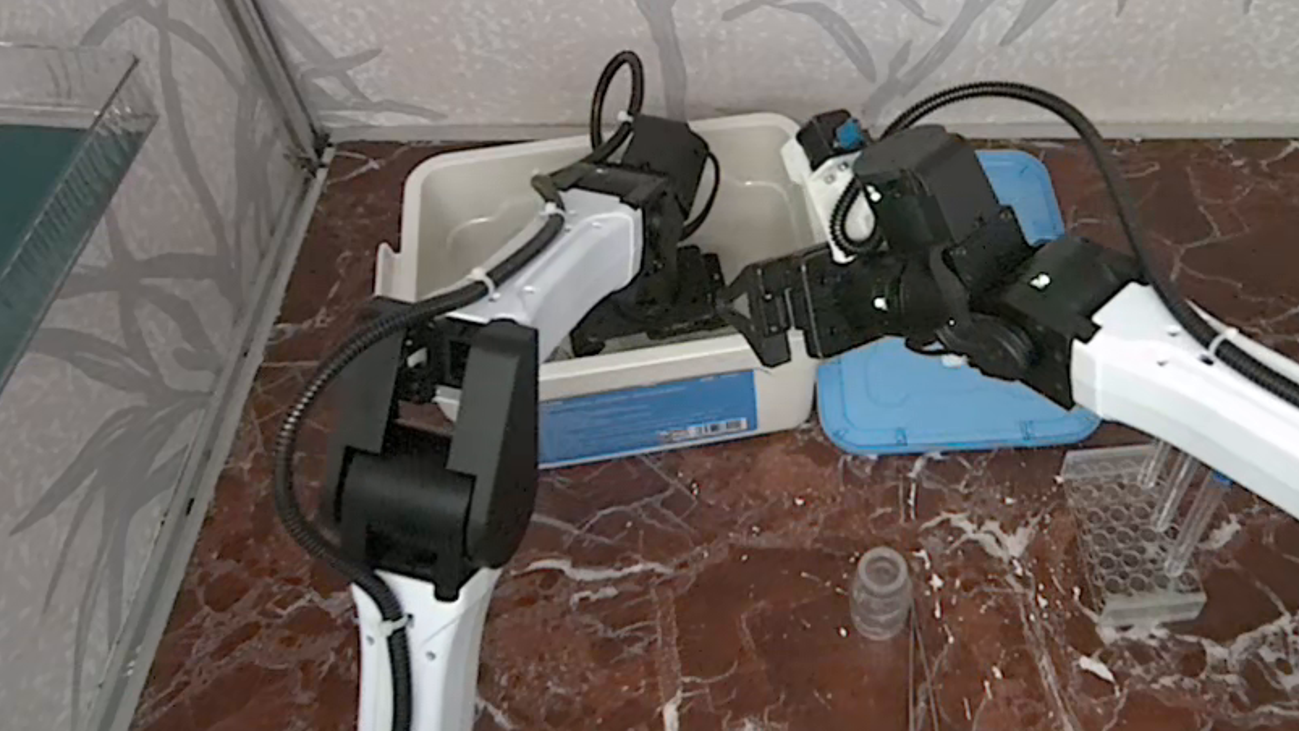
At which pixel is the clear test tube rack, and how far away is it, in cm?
(1144, 518), 93.8 cm
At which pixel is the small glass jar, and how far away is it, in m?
(880, 595), 0.848 m
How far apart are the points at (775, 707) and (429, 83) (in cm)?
72.5
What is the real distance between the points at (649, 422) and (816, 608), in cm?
19.4
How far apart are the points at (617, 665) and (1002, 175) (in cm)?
59.8
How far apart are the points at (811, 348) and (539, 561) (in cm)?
35.1
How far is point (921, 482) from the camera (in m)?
0.98
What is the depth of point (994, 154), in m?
1.23
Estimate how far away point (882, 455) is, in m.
1.01
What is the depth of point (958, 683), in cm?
87.9
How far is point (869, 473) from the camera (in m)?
0.99
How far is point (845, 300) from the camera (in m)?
0.74
